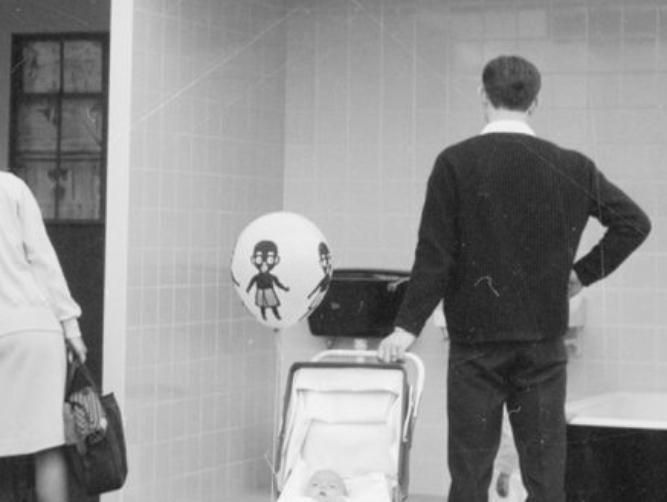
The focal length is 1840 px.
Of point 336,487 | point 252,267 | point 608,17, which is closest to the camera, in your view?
point 336,487

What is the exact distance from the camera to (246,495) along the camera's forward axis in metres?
8.70

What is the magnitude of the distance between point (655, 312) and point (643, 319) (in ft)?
0.21

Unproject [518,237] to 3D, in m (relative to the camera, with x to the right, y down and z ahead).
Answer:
(0.58, -0.04, 5.88)

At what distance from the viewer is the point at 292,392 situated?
6.00m

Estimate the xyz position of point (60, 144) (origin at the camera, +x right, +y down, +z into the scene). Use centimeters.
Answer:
(-148, -58, 992)

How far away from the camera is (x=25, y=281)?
20.7 feet

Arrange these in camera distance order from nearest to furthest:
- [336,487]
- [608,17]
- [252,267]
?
[336,487] < [252,267] < [608,17]

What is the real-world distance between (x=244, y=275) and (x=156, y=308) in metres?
0.66

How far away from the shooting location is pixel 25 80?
997 cm

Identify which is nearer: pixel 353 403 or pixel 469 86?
pixel 353 403

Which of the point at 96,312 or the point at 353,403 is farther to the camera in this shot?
the point at 96,312

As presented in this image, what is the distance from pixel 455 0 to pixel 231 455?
2.44 m

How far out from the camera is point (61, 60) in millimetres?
9884

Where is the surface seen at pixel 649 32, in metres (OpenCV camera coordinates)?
(1.46, -1.01, 8.59)

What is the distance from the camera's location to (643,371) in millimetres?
8565

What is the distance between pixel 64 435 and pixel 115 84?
1.76 metres

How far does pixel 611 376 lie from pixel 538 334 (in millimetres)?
2828

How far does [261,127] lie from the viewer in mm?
8960

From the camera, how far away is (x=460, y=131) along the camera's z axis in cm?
900

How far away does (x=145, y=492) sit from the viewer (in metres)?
7.84

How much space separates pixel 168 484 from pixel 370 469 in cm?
240

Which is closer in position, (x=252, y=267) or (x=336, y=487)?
(x=336, y=487)
